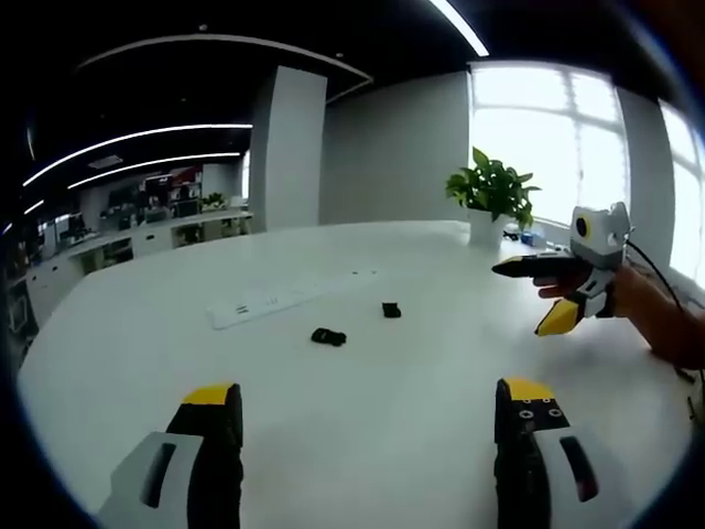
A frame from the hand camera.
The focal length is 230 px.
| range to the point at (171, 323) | 21.2 centimeters |
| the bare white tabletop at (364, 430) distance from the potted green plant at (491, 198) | 78.2 centimeters |
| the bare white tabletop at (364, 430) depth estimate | 12.7 centimeters |
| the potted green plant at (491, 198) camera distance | 66.8 centimeters |
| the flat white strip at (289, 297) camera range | 30.7 centimeters |
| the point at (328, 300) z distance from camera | 30.4 centimeters |
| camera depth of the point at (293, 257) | 49.5 centimeters |
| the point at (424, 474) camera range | 9.5 centimeters |
